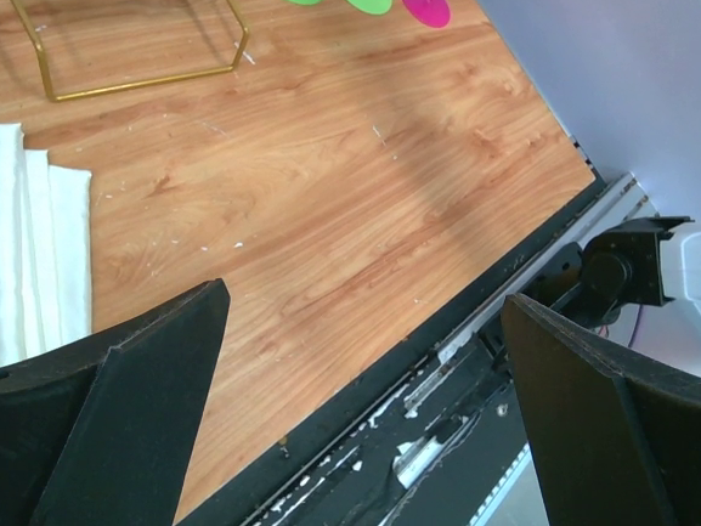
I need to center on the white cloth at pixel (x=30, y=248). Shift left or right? left
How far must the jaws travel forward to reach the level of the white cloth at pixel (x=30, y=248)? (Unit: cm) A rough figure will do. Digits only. 9
